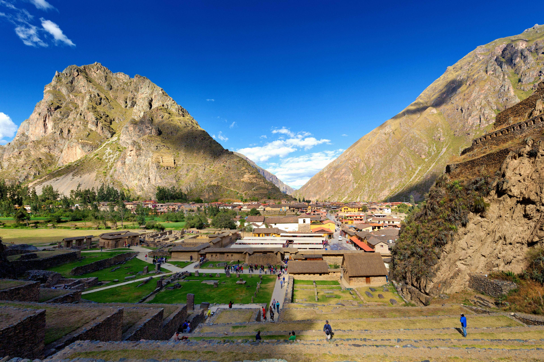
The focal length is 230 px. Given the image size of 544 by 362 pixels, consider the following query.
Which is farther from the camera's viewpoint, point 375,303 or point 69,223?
point 69,223

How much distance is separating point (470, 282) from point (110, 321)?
25977 mm

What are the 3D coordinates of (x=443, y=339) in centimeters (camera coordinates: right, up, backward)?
(916, -846, -1213)

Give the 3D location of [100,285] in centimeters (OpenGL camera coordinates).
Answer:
(-2024, -1236, -2683)

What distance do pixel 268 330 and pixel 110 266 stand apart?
32520 mm

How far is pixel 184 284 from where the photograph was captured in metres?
27.9

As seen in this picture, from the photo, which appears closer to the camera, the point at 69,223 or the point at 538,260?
the point at 538,260

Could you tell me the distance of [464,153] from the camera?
25969 millimetres

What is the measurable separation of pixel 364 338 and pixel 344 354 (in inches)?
109

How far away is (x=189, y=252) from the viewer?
130 feet

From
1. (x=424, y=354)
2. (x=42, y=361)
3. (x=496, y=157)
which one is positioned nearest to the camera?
(x=42, y=361)

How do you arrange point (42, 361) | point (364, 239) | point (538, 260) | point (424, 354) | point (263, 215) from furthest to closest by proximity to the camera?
point (263, 215), point (364, 239), point (538, 260), point (424, 354), point (42, 361)

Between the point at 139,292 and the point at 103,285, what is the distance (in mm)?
6008

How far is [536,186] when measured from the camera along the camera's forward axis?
15945 mm

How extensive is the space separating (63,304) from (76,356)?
6665 mm

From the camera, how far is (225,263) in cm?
3638

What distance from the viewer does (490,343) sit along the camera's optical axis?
1120 cm

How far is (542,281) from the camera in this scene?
14727 millimetres

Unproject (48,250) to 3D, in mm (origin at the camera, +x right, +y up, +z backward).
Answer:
(-37315, -11635, -37875)

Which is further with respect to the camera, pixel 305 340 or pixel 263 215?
pixel 263 215

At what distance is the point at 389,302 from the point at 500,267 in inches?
374

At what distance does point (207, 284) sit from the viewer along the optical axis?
91.0ft

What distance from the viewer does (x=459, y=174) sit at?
73.9ft
